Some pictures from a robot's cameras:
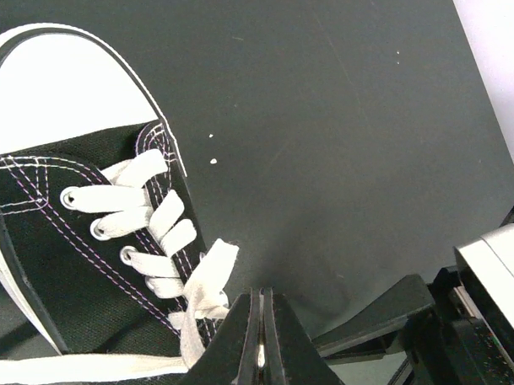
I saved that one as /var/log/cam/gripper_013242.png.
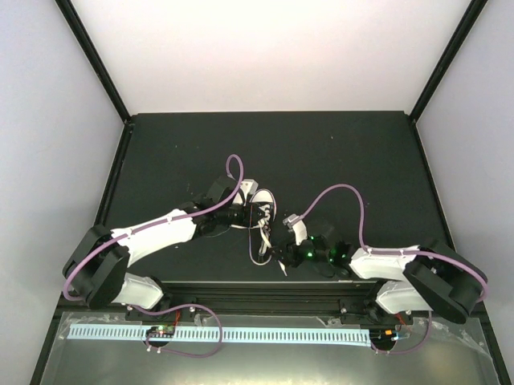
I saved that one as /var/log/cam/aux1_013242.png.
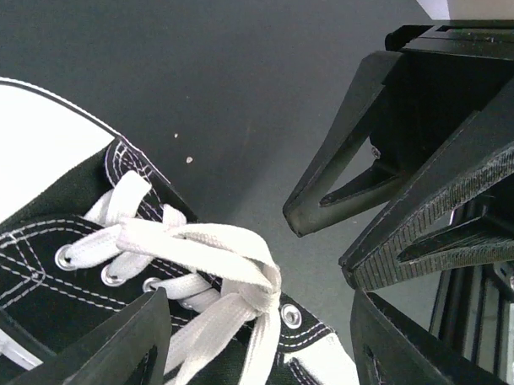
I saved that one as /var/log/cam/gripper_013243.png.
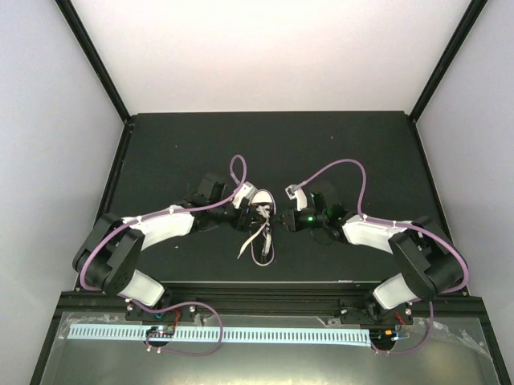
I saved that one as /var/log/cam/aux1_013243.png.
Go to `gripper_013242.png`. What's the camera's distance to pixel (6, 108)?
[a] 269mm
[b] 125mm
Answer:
[b] 125mm
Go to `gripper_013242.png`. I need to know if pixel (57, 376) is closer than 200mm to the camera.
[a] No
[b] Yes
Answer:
[b] Yes
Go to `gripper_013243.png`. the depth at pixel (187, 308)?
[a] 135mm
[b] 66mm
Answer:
[a] 135mm
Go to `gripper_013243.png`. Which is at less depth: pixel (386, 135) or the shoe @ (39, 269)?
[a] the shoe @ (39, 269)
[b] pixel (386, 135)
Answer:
[a] the shoe @ (39, 269)
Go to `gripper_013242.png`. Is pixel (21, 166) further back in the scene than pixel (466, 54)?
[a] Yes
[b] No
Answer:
[b] No
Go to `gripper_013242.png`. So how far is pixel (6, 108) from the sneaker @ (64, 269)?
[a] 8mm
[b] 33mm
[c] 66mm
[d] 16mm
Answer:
[c] 66mm
